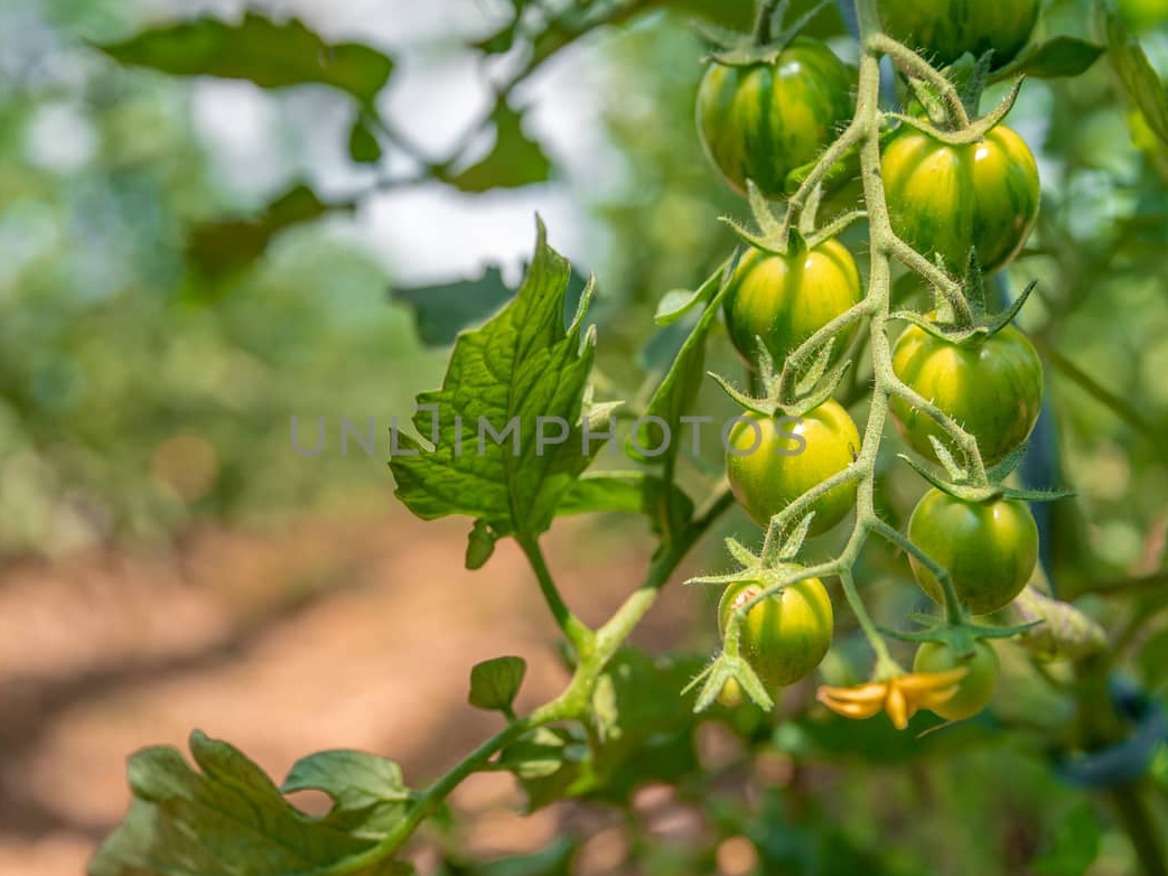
Tell me how far into the scene the green foliage seen at column 265, row 837 sits, measured from the camera.
A) 0.630 m B) 0.303 m
B
